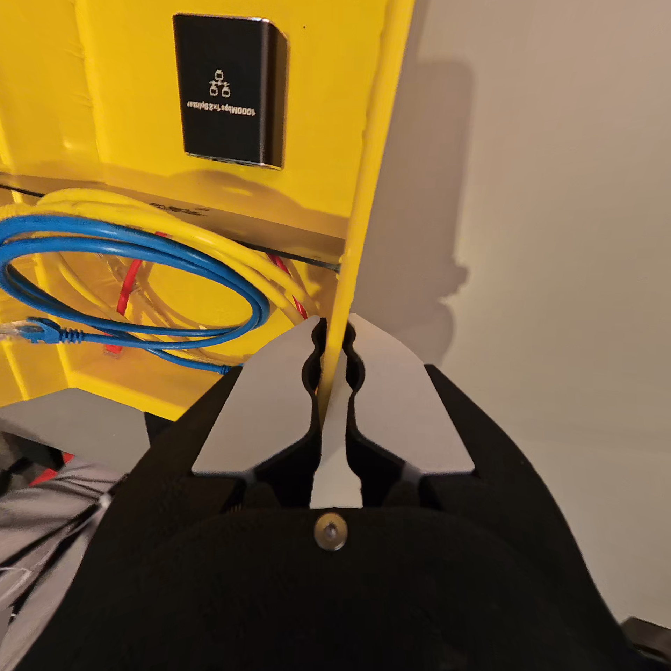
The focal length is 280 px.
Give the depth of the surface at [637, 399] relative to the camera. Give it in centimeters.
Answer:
18
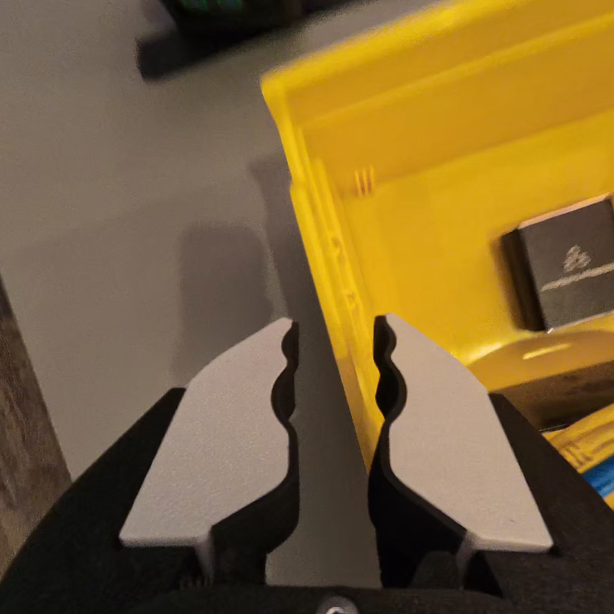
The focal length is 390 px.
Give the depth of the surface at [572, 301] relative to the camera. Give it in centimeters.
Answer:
19
